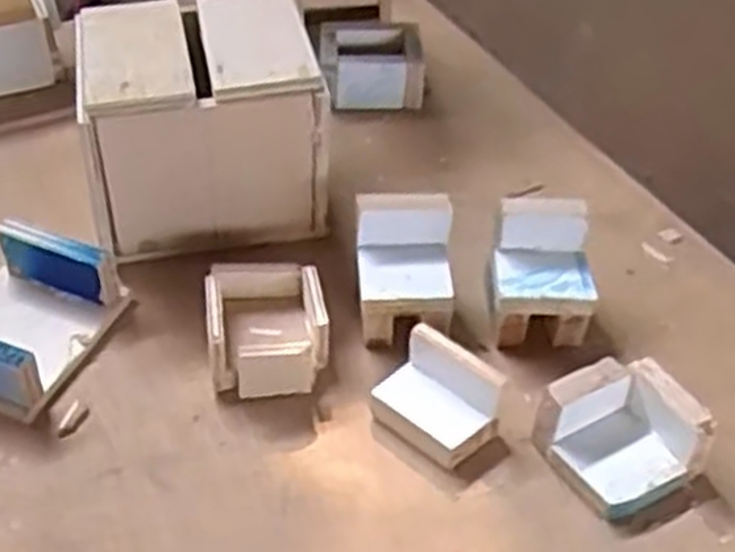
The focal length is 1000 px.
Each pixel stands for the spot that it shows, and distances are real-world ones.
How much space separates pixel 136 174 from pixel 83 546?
0.238 m

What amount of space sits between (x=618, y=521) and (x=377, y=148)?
1.152 feet

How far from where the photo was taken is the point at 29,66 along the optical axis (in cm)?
83.1

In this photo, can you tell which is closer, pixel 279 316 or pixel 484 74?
pixel 279 316

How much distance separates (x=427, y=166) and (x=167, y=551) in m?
0.367

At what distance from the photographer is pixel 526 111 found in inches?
32.27

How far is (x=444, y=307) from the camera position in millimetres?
622

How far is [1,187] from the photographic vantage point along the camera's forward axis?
762mm

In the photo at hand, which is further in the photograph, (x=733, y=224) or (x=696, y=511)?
(x=733, y=224)

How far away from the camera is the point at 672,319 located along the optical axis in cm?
67.9

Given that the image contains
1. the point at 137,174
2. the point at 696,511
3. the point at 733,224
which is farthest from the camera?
the point at 733,224

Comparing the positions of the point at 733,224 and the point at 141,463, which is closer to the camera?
the point at 141,463

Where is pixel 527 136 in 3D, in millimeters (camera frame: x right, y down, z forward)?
(123, -110, 801)

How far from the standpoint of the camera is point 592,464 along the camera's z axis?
573 millimetres

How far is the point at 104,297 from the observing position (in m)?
0.647

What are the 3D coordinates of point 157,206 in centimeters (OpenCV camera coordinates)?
(-14.2, -4.7, 66.0)

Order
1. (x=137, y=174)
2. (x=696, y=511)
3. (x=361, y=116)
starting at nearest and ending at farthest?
(x=696, y=511)
(x=137, y=174)
(x=361, y=116)

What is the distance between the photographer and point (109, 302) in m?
0.649

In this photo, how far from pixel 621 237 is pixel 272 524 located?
1.079ft

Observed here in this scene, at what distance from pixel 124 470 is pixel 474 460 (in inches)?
7.92

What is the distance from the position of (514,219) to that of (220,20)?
9.54 inches

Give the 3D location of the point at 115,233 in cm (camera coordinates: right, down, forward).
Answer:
(-17.4, -2.9, 67.0)

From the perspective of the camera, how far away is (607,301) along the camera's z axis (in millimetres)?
676
